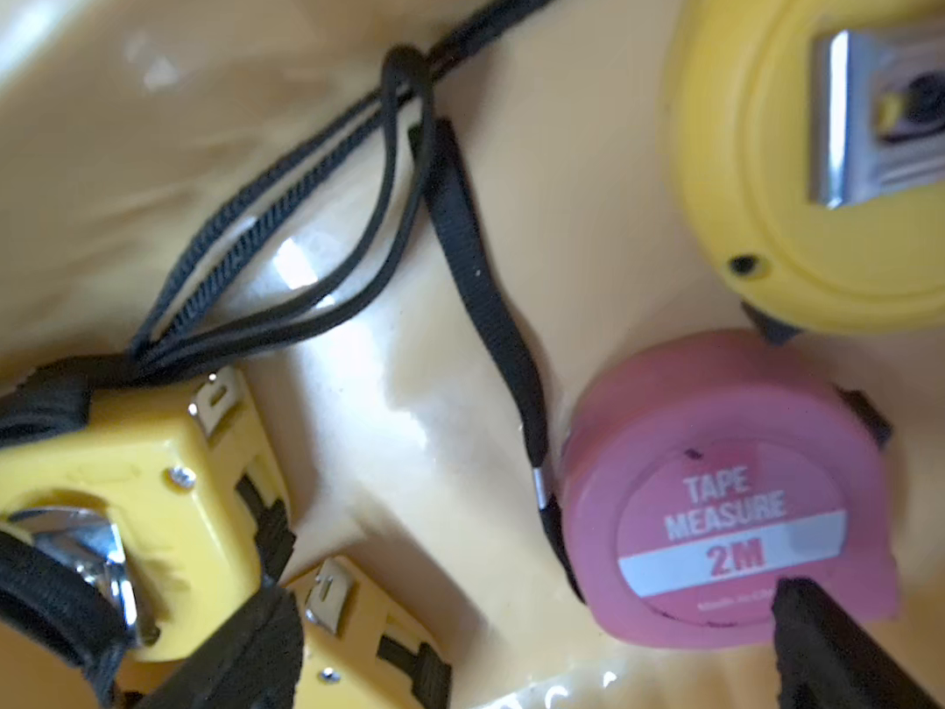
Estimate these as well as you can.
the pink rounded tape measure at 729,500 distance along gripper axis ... 1.5 centimeters.
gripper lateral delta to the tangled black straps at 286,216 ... Left 4.4 centimeters.
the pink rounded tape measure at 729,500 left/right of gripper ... Right.
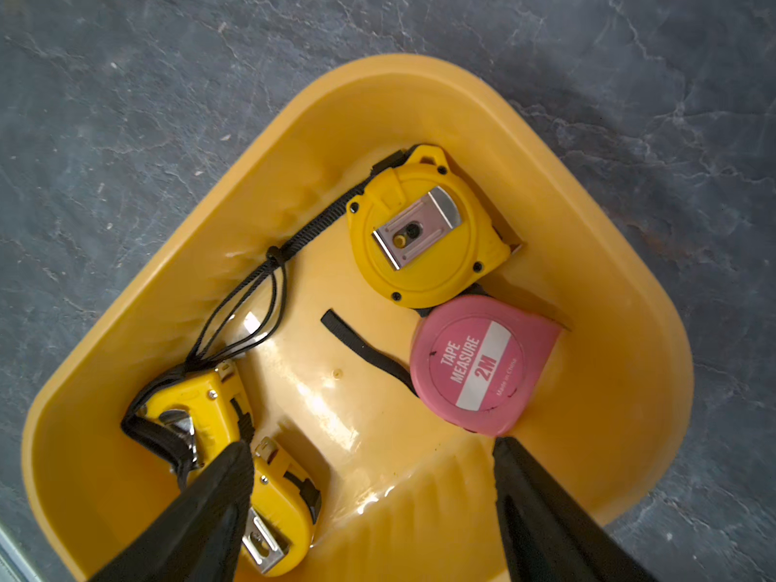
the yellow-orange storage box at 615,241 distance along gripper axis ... 3.0 centimeters.
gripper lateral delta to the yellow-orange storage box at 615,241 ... Right 7.2 centimeters.
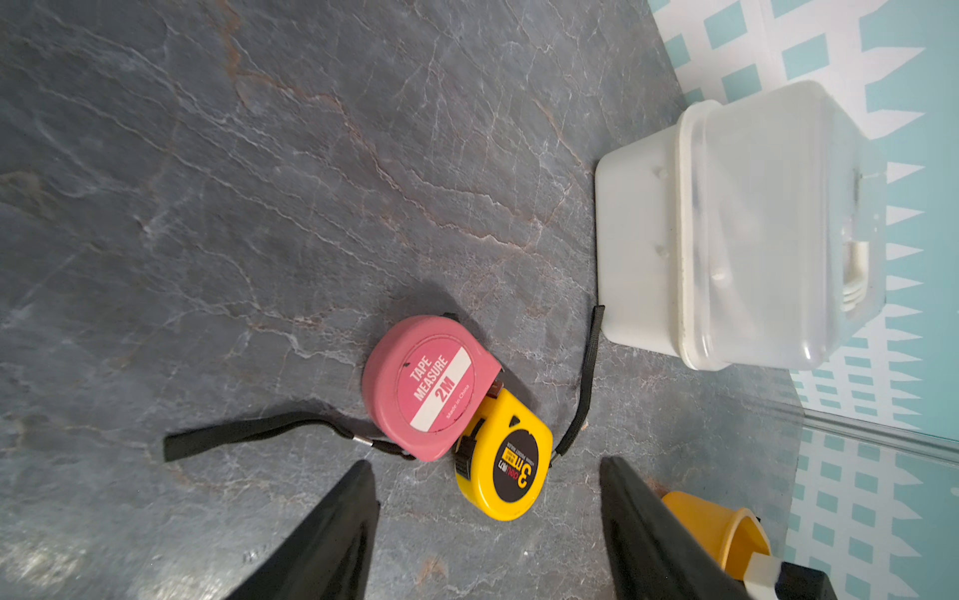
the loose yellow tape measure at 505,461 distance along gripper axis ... 5.7 centimeters.
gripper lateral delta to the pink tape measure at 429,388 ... Left 2.6 centimeters.
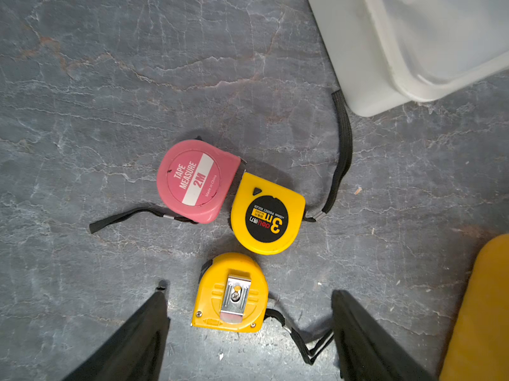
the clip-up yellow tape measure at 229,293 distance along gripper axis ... 5.1 centimeters.
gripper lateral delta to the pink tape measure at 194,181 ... Left 4.2 centimeters.
